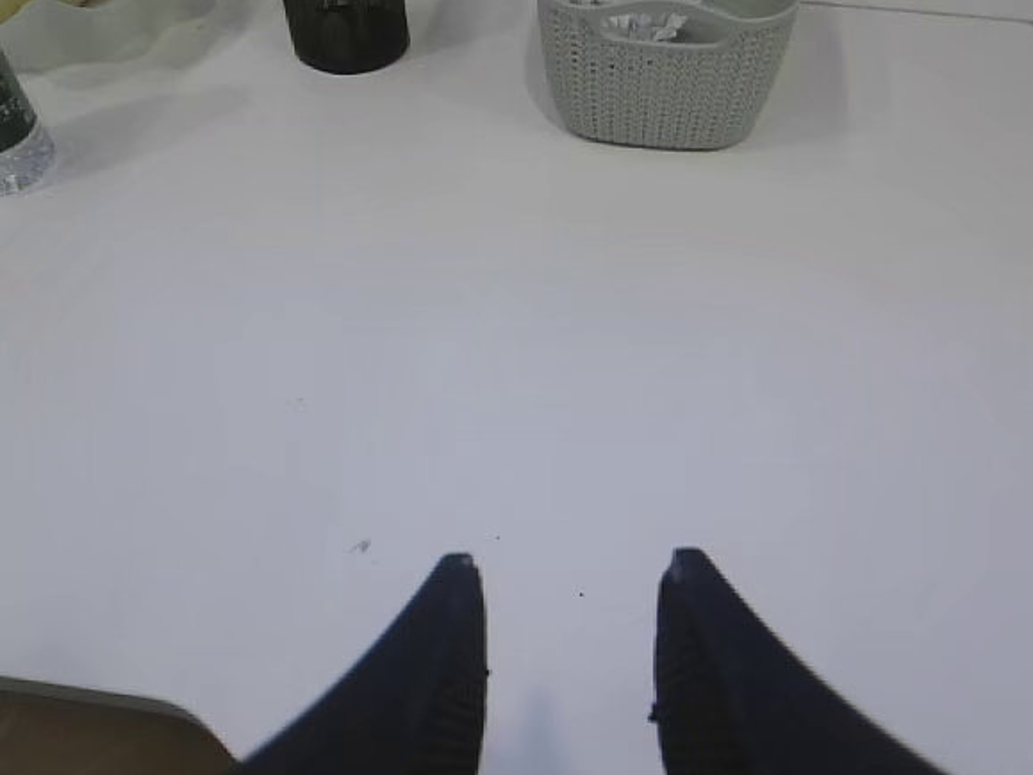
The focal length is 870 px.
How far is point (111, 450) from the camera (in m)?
0.397
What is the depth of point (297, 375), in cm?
42.6
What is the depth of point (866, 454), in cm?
40.2
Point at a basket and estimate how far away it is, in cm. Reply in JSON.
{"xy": [669, 79], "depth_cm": 49.6}
